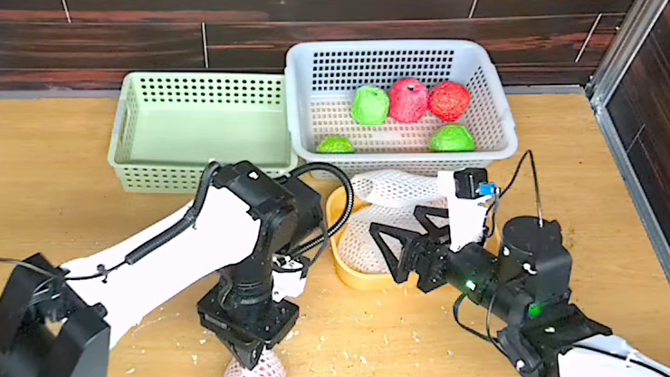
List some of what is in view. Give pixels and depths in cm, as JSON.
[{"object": "pink apple in net front", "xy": [409, 100], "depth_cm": 112.1}, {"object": "red apple", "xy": [448, 102], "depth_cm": 112.4}, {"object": "green apple in net", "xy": [371, 106], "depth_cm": 112.9}]
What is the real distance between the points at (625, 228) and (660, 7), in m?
0.368
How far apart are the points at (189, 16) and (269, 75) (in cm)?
16.7
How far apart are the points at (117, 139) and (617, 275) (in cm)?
79.4
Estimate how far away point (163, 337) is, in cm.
93.3
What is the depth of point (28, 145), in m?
1.175
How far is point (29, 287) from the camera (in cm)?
49.1
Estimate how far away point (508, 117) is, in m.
1.045
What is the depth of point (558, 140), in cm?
116.1
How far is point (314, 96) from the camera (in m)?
1.202
